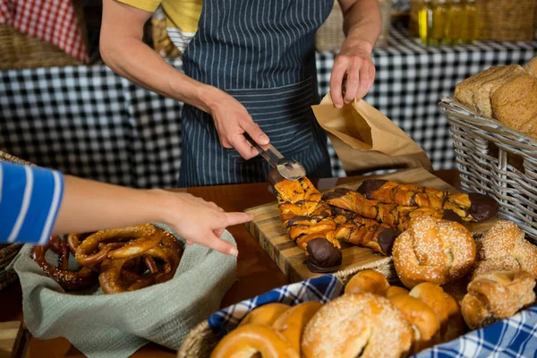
1. Of the spot at x=31, y=307 and the brown paper bag, which lies nearer to the camera?
the spot at x=31, y=307
2. Of the bread roll at x=433, y=251 and the metal tongs at x=279, y=161, which lies nearer to the camera?
the bread roll
3. Of the spot at x=288, y=255 and the spot at x=333, y=114, which lies nearer to the camera?
the spot at x=288, y=255
4. depth of the bread loaf at x=484, y=88
No need to be exact. Write numbers in words.
one hundred sixty-nine centimetres
5. Depth of the chocolate croissant at x=430, y=199 from the viewer? No need to be exact. Write numbers in words.
one hundred sixty-eight centimetres
6. Range to the spot at x=325, y=225? No need to be exact. Write numbers in words.
one hundred fifty-eight centimetres
